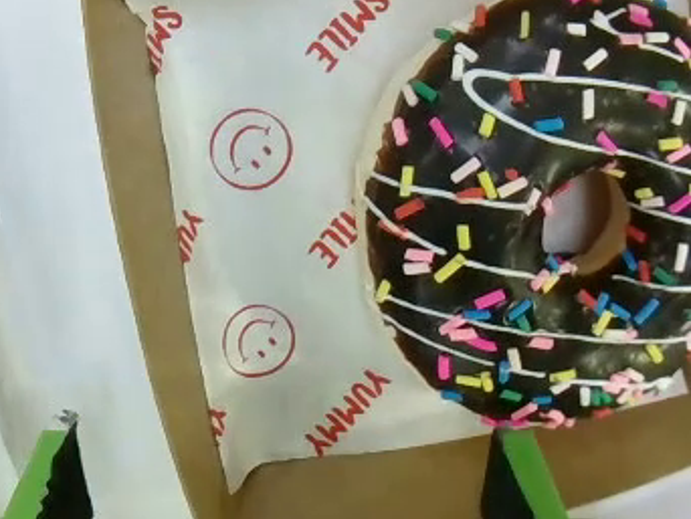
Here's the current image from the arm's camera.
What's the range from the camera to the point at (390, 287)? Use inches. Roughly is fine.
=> Approximately 5 inches.
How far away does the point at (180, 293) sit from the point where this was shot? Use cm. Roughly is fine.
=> Approximately 15 centimetres.
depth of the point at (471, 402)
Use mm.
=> Approximately 151 millimetres.
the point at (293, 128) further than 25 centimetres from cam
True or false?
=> False.
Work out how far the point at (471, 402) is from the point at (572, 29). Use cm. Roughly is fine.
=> Approximately 8 centimetres.
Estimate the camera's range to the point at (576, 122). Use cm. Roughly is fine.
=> Approximately 13 centimetres.
